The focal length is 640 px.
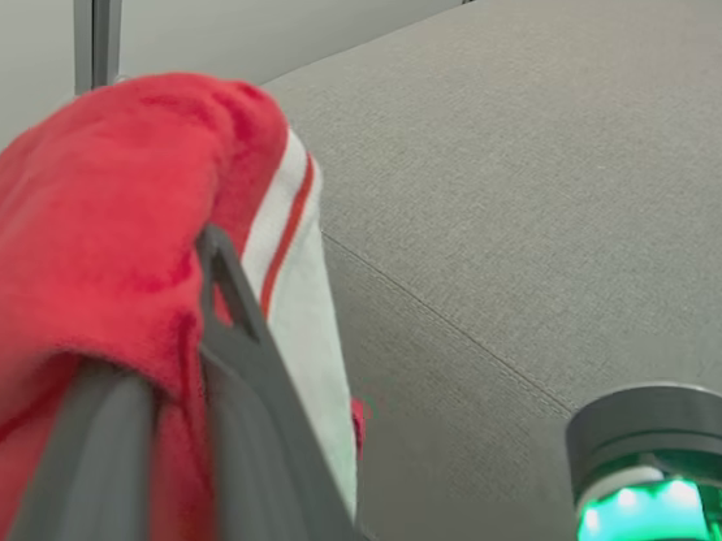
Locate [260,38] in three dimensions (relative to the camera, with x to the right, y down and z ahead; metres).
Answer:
(-0.146, -0.353, 0.935)

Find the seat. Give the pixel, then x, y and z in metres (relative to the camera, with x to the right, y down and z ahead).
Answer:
(601,171), at (0.187, -0.082, 0.565)

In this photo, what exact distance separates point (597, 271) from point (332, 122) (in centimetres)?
23.0

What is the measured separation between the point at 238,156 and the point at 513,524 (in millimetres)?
400

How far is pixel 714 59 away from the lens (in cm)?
81.5

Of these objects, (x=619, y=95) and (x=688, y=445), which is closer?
(x=688, y=445)

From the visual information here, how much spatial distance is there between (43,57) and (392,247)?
43.8cm

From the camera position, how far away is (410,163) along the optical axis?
52.5 centimetres

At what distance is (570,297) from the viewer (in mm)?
461

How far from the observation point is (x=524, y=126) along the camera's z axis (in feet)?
1.95

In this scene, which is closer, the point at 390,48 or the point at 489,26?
the point at 390,48

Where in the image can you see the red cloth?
(94, 247)

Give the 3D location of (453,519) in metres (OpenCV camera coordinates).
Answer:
(0.058, 0.168, 0.479)

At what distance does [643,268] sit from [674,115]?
24.7cm

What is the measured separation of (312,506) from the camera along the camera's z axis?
65 millimetres

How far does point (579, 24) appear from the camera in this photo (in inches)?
31.98

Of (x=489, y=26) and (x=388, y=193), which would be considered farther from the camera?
(x=489, y=26)

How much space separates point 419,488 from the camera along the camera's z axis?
486mm

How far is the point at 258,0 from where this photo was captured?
2.877 feet
